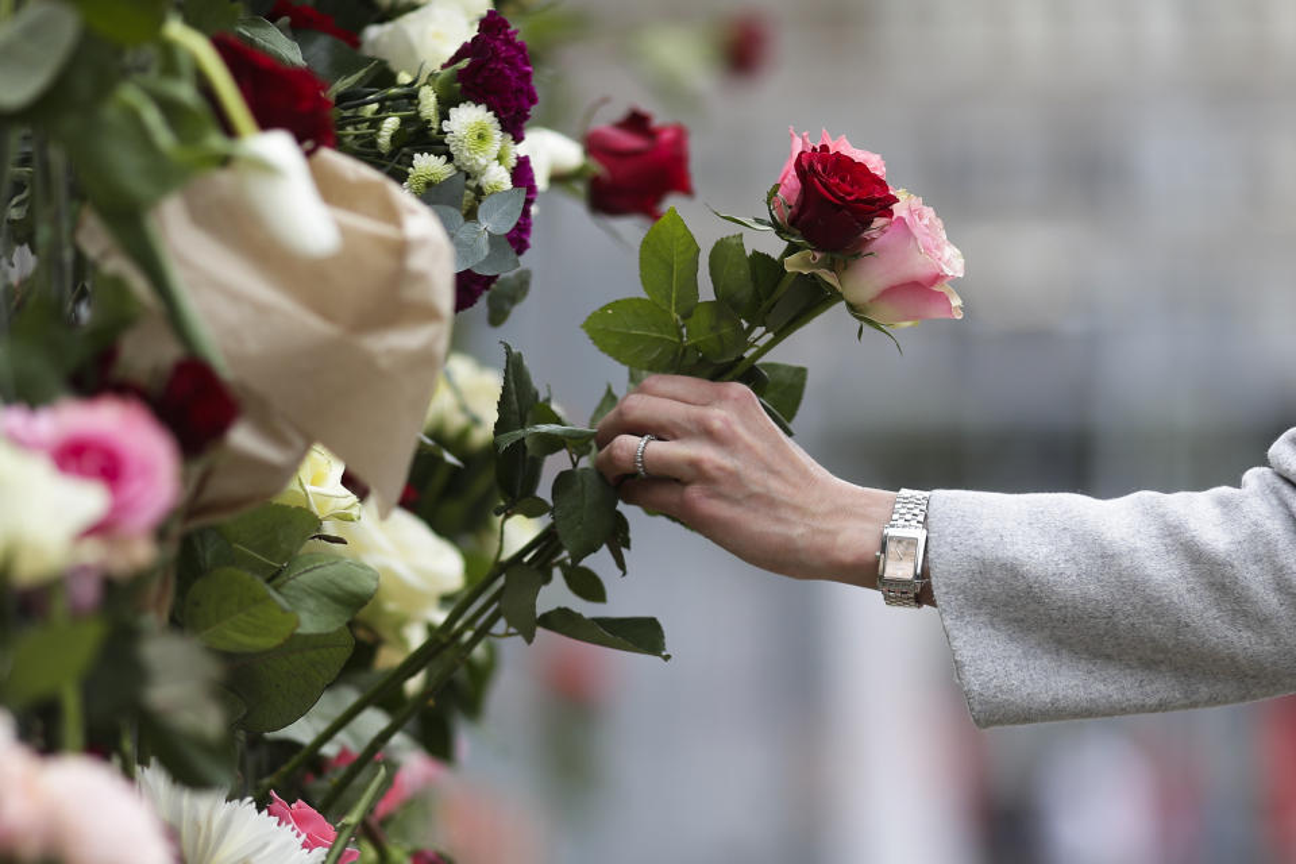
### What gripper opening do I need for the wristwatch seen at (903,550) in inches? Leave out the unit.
0.8

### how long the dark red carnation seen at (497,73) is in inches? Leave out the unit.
2.0

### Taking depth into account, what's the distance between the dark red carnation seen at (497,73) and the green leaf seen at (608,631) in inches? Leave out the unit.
9.3

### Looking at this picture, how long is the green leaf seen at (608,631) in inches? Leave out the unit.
2.1

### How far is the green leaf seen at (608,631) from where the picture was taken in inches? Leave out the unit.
36.6

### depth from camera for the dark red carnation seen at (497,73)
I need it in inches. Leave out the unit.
34.9

